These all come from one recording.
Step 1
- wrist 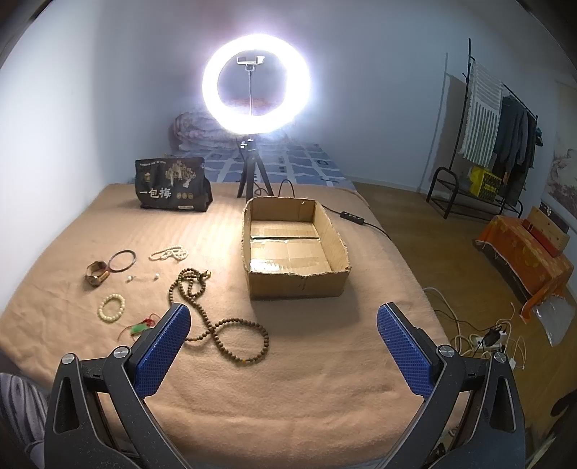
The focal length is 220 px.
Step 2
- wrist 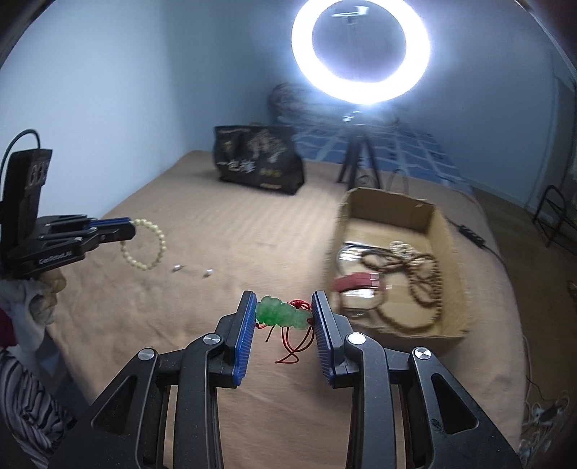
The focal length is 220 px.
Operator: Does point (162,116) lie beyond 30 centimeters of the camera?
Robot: Yep.
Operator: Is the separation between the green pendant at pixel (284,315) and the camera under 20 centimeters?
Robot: Yep.
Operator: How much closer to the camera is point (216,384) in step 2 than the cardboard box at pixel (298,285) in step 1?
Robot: 27.0 centimeters.
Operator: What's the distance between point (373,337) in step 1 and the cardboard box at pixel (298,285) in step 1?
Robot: 14.6 centimeters.
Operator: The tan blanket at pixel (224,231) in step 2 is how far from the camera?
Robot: 39.7 centimeters.
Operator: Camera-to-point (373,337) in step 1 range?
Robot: 30.3 centimeters.
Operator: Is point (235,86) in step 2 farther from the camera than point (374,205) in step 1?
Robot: Nope.
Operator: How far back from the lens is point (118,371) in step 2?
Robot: 19.0 centimeters.
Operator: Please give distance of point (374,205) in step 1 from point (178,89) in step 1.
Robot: 160.5 centimeters.
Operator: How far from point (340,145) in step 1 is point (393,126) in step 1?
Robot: 52.1 centimeters.
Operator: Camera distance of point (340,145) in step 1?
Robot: 171.8 centimeters.
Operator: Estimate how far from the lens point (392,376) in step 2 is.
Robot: 6.0 centimeters.
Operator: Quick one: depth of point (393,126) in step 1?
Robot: 159.0 centimeters.
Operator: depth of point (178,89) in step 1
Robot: 106.9 centimeters.
